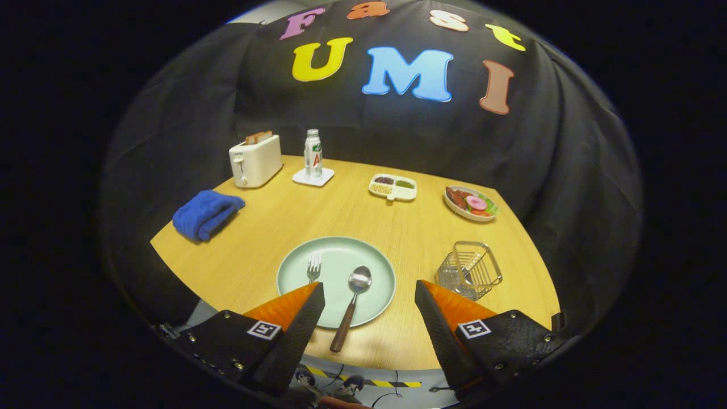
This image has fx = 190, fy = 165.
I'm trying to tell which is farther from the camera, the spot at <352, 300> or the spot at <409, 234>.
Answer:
The spot at <409, 234>
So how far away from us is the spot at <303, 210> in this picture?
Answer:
460 mm
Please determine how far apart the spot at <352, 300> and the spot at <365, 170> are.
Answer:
594 mm
